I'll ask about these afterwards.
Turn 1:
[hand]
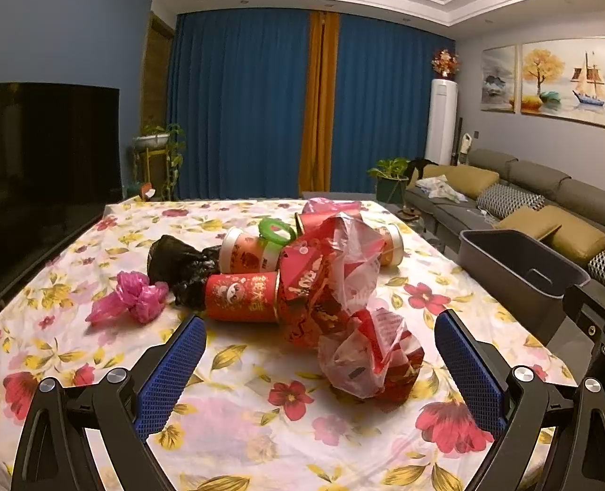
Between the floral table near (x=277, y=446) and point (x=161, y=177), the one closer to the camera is the floral table near (x=277, y=446).
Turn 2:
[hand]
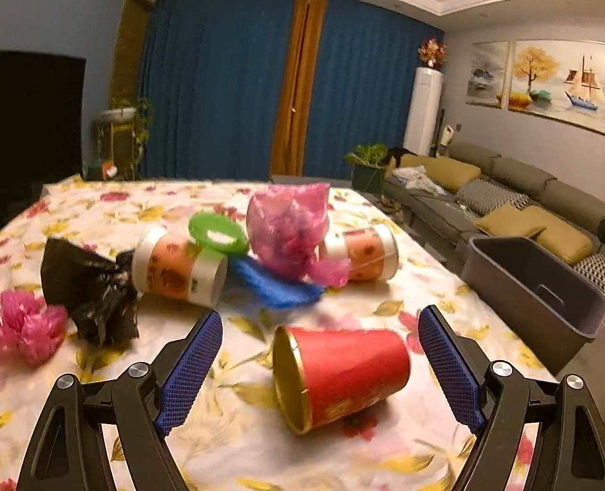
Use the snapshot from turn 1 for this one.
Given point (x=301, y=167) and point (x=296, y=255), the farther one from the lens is point (x=301, y=167).
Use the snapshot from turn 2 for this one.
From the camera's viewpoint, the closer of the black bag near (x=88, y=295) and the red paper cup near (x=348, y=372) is the red paper cup.
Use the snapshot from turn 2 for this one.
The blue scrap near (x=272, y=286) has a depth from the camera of 0.27 metres.
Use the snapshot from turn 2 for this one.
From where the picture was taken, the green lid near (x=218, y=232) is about 0.24 metres away.
